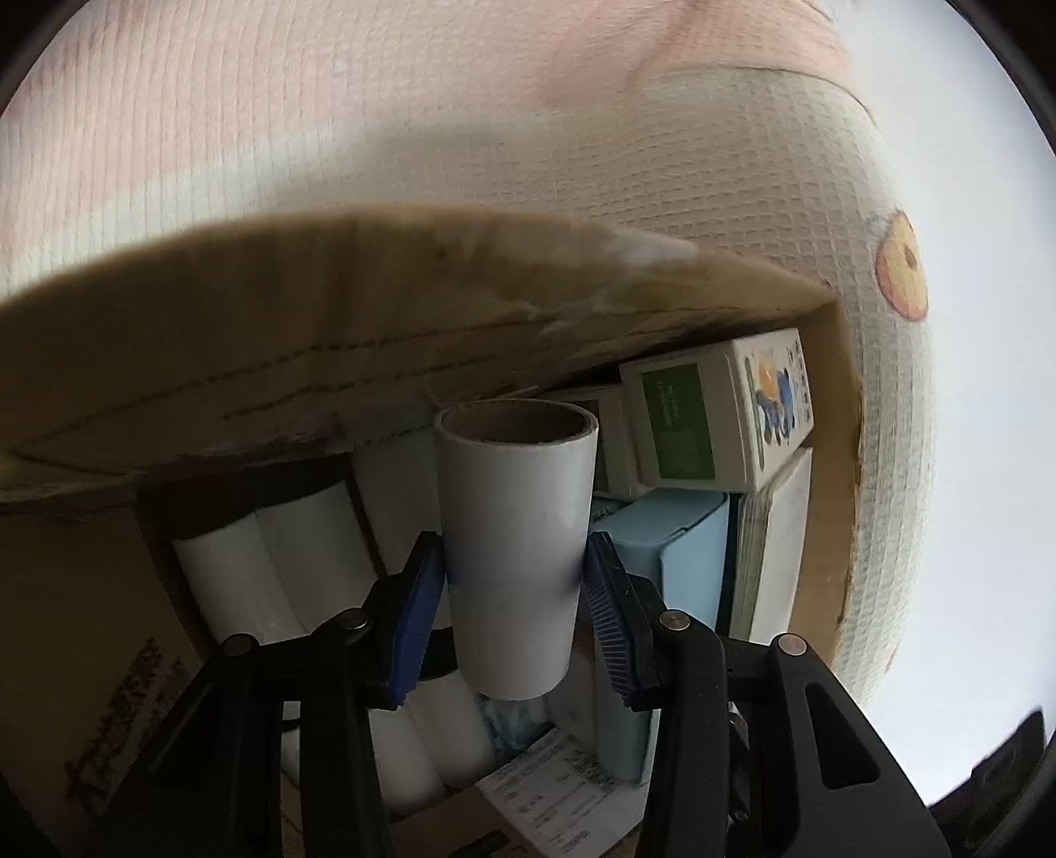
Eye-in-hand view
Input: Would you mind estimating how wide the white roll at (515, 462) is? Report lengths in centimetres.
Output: ~3.7 cm
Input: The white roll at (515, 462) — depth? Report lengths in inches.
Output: ~3.6 in
